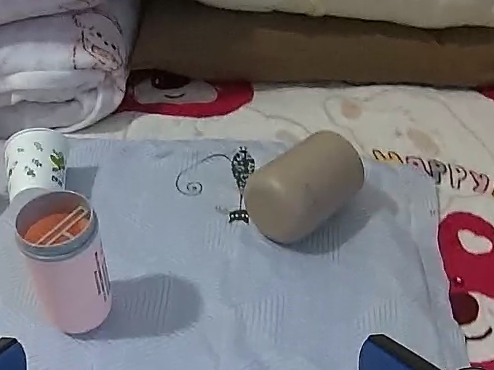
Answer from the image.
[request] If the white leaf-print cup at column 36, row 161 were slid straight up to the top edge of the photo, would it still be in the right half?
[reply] no
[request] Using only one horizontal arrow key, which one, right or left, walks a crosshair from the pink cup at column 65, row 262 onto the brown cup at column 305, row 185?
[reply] right
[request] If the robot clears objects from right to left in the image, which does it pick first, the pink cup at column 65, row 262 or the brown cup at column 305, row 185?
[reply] the brown cup
